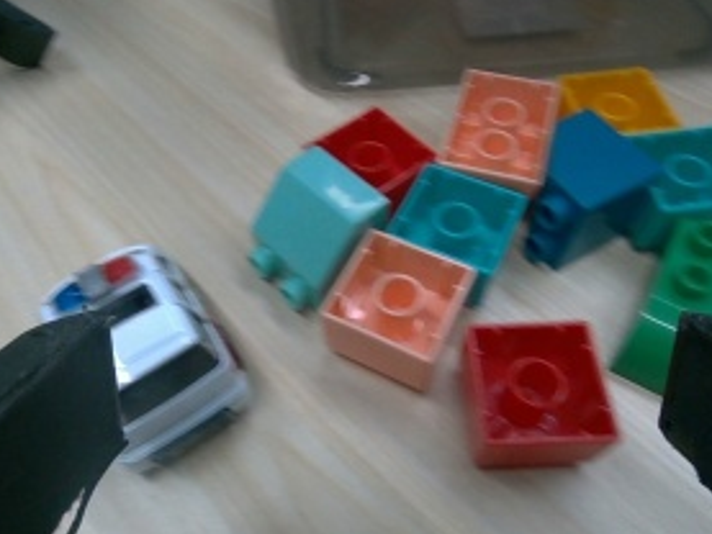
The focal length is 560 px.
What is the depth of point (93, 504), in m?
0.147
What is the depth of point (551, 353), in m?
0.147
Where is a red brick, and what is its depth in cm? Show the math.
Pixel: (541, 394)
Edges: (535, 324), (542, 465)
Apparent span = sqrt((542 - 535)**2 + (465 - 324)**2) = 141 px
Physical span ~ 3.5 cm
Depth = focal length * physical span / apparent span = 560 * 3.5 / 141 = 13.9 cm
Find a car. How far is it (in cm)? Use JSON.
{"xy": [160, 355], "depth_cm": 12.8}
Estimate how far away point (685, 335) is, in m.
0.082
